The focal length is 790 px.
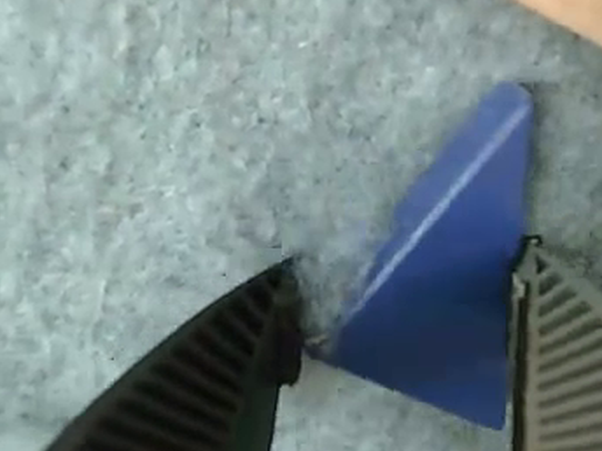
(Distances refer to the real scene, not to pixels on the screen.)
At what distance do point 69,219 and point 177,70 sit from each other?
0.028 meters

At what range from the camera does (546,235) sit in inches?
4.86

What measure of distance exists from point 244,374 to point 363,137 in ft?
0.118

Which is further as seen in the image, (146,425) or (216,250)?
(216,250)

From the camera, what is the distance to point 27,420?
136 mm

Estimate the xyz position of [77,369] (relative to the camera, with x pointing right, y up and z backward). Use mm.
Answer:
(-35, -23, -131)

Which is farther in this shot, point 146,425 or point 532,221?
point 532,221

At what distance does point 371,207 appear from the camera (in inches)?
4.61

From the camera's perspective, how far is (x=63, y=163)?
0.109 m

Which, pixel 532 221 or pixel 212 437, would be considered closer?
pixel 212 437

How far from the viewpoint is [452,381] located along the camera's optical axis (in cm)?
12.9

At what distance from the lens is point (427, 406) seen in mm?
144

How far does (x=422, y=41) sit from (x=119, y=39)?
3.9 centimetres

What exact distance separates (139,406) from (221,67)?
43mm

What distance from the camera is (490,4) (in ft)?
0.328

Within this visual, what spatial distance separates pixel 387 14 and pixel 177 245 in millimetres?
46

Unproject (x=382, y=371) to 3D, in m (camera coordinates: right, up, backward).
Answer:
(0.013, -0.023, -0.127)

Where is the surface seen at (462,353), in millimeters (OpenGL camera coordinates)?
(26, -20, -125)

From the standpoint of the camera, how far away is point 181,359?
0.104 metres

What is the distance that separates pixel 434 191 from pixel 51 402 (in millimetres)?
71

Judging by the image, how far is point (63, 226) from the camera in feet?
0.377
